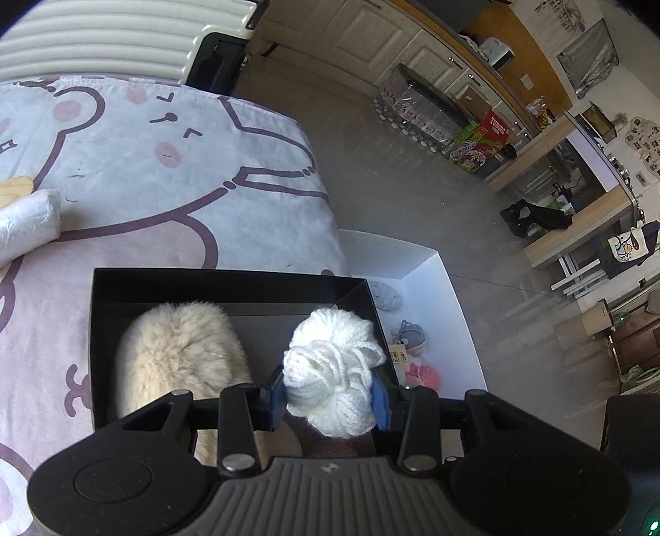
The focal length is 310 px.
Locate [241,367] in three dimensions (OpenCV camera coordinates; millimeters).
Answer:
(-50, 37, 167)

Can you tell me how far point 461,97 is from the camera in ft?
4.066

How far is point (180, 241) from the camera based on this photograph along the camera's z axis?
247 millimetres

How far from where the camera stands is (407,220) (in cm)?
83.4

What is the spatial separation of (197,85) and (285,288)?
0.376 m

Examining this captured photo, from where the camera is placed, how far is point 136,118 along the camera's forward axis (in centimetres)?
27.3

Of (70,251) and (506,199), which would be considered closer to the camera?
(70,251)

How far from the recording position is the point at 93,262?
0.637ft

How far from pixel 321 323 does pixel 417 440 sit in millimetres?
91

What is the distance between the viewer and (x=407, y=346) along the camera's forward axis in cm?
55.8

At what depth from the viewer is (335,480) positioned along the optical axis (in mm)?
55

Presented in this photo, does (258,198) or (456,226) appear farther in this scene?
(456,226)

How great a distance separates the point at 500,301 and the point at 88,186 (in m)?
1.132

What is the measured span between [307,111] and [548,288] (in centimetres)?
161.2

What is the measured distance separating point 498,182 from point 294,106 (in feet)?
4.545

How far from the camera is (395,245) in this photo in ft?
1.786

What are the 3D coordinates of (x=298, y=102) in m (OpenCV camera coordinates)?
(-0.101, -0.646, 0.849)

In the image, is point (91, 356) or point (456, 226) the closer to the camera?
point (91, 356)

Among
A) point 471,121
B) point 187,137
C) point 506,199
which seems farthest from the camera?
point 506,199

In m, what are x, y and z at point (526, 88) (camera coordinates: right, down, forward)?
(1.627, -1.750, 1.678)

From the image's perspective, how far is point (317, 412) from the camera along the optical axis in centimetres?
13.1

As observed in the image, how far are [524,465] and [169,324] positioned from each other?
0.549ft

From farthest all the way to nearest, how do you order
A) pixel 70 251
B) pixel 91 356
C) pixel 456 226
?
pixel 456 226 → pixel 70 251 → pixel 91 356
